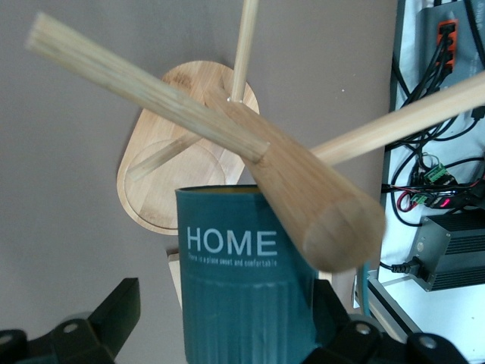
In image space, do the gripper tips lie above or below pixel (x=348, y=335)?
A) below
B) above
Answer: B) above
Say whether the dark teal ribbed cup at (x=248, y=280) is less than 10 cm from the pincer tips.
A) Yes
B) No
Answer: A) Yes
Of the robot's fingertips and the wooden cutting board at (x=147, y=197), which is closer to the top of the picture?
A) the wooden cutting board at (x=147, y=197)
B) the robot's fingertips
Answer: A) the wooden cutting board at (x=147, y=197)
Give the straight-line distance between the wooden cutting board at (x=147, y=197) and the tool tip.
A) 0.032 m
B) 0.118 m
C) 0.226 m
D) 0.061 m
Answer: C) 0.226 m
